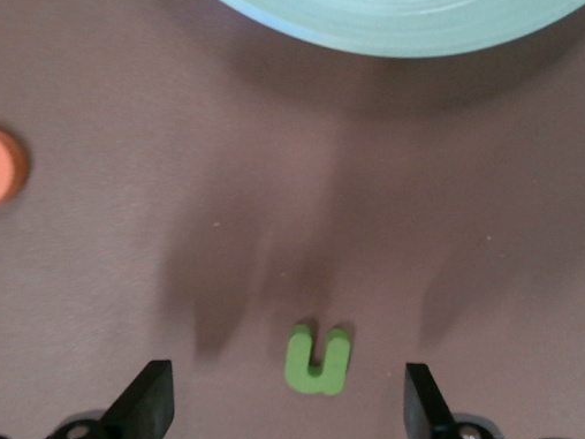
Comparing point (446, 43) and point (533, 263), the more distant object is point (533, 263).
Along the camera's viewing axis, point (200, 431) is 18.0 centimeters out.
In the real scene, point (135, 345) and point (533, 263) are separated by 15.6 centimeters, point to point.
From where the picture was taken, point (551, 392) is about 17.9 centimeters away.
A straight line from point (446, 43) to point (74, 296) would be 15.4 centimeters long.
